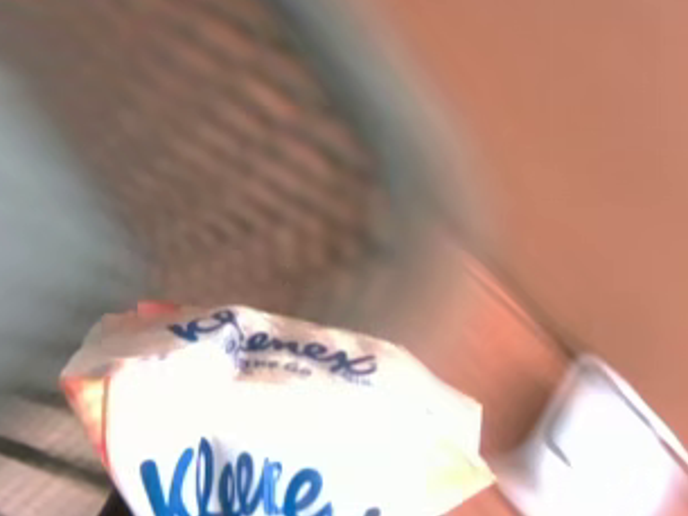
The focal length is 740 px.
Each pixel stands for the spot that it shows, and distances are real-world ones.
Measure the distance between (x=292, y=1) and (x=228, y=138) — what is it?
157 millimetres

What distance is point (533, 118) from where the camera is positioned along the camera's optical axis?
612 mm

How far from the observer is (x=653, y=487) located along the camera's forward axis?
2.311ft

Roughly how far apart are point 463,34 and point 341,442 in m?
0.566

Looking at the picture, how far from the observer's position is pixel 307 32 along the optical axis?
663 millimetres

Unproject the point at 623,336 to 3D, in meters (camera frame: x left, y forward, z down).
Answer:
(-0.258, 0.729, 0.073)

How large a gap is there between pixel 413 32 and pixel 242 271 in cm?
24.4

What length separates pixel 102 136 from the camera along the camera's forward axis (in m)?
0.501

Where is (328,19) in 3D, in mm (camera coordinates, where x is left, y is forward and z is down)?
(15, 646, -213)

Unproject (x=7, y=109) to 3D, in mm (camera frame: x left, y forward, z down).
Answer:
(223, 458, -99)

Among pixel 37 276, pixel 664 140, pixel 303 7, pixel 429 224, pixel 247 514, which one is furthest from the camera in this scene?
pixel 429 224

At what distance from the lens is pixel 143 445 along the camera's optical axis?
65mm

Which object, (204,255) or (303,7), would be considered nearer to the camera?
(204,255)

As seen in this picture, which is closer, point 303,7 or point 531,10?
point 531,10

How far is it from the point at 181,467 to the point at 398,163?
64.4 centimetres

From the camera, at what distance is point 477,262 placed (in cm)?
73.1

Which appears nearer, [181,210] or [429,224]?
[181,210]

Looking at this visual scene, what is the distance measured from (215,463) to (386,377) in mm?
18

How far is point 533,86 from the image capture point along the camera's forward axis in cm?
59.2

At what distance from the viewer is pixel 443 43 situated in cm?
60.5

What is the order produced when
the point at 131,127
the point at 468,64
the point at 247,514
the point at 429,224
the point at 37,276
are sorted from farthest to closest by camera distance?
the point at 429,224 → the point at 468,64 → the point at 131,127 → the point at 37,276 → the point at 247,514

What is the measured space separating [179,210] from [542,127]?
0.986 feet

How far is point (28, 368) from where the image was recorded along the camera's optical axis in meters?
0.433
